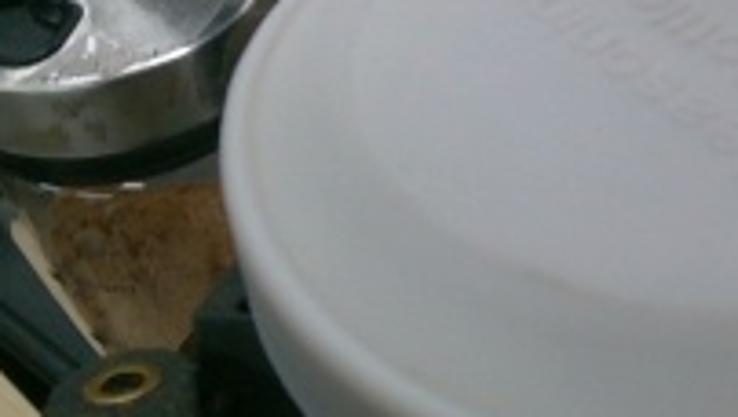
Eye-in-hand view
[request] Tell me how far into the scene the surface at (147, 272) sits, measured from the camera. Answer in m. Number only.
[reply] 0.168
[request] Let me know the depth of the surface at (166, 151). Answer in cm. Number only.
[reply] 14.7
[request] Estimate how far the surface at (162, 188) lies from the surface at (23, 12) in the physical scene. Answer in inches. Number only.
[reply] 1.5
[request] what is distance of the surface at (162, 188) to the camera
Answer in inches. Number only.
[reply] 6.0
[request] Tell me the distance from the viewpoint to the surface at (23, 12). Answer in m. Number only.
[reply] 0.148
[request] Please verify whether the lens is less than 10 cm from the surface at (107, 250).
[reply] no
